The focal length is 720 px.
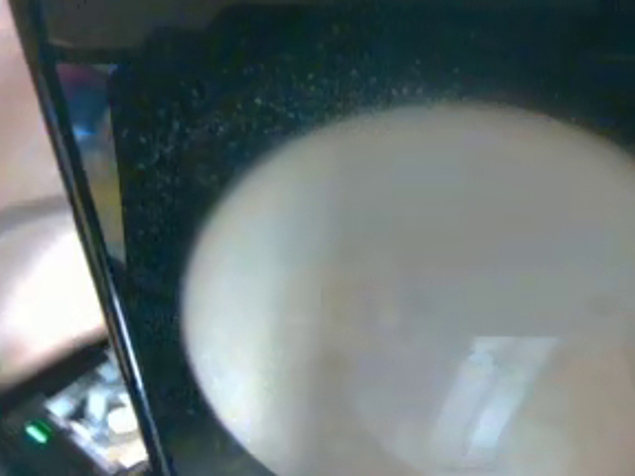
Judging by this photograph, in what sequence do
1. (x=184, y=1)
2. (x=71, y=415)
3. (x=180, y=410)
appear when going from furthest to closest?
(x=71, y=415) → (x=180, y=410) → (x=184, y=1)

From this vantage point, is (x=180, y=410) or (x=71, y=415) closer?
(x=180, y=410)

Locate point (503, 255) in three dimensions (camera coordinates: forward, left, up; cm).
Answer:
(6.8, -1.8, -0.2)

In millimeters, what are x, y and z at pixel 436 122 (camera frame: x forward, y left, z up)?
(63, -11, 10)

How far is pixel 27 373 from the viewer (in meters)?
0.568

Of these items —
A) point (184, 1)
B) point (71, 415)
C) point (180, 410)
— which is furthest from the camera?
point (71, 415)

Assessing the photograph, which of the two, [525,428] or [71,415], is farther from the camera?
[71,415]

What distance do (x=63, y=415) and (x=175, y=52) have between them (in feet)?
1.860

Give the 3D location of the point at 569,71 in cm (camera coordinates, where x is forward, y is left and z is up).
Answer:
(5.9, -2.2, 1.4)

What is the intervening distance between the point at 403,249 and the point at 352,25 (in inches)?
0.84

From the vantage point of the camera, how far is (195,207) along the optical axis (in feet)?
0.238

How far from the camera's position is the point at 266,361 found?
3.13 inches

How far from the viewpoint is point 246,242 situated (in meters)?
0.073

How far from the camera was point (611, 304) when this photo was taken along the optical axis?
6.8 cm

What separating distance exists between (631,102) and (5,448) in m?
0.563

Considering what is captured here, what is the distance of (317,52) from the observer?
63 mm

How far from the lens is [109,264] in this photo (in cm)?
7.8

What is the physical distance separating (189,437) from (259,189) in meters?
0.034

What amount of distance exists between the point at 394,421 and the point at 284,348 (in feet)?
0.049

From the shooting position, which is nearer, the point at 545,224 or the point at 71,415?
the point at 545,224

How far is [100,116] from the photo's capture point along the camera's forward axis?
0.071 metres

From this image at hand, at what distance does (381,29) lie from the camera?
61 millimetres
